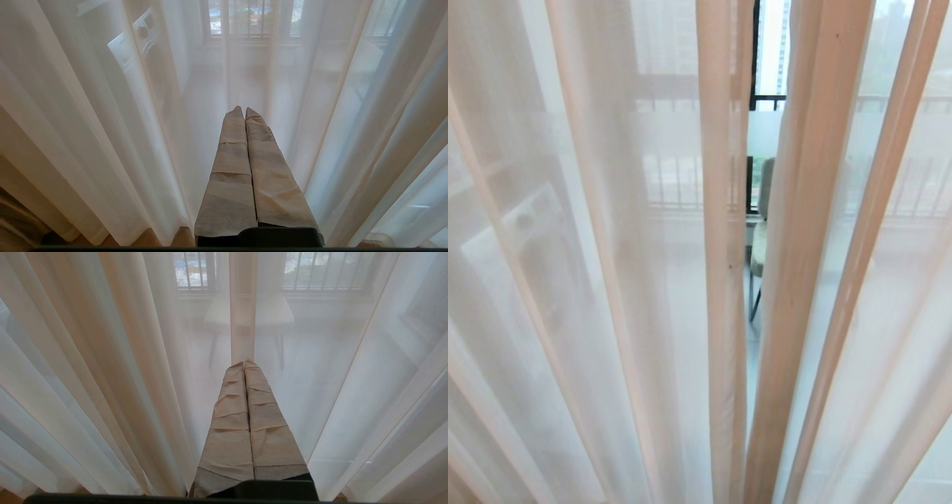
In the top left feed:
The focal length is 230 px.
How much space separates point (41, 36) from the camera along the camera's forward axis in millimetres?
481

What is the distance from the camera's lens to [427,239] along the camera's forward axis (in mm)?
750

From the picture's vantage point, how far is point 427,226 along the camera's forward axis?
73.1cm

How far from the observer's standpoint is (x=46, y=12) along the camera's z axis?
0.46 metres

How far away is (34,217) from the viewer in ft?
2.36

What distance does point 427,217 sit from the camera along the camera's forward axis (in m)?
0.71

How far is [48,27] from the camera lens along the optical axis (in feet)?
1.55

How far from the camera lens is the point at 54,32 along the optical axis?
18.84 inches
